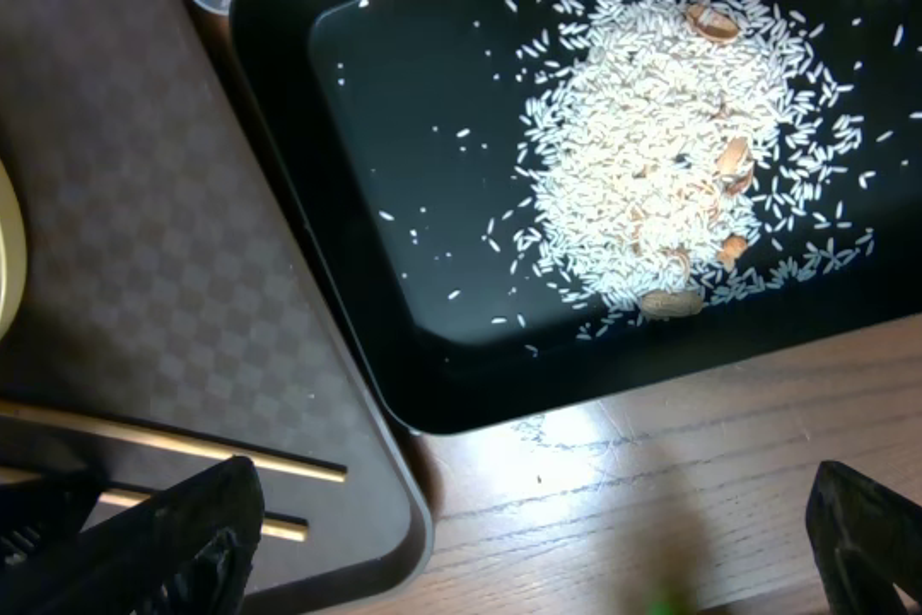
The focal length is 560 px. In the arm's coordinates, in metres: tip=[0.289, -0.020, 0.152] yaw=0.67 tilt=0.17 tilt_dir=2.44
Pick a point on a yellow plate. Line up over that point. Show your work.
Yellow plate: pixel (14, 262)
Going straight down, the gripper lands at: (541, 286)
Offset right in the image ≈ -0.245 m
Offset up in the image ≈ 0.011 m
Image right, in the arm's axes = (cos(yaw), sin(yaw)) = (cos(0.67), sin(0.67)) = (0.784, 0.621)
Image up, in the arm's axes = (-sin(yaw), cos(yaw)) = (-0.621, 0.784)
Move = offset right · image right + offset up · image up = -0.245 · (0.784, 0.621) + 0.011 · (-0.621, 0.784) = (-0.199, -0.144) m
Target = tip + move = (0.289, -0.020) + (-0.199, -0.144) = (0.090, -0.164) m
Length of the move = √((-0.199)² + (-0.144)²) = 0.246 m
Lined up before the move (within 0.02 m)? 0.246 ≥ 0.02, so no
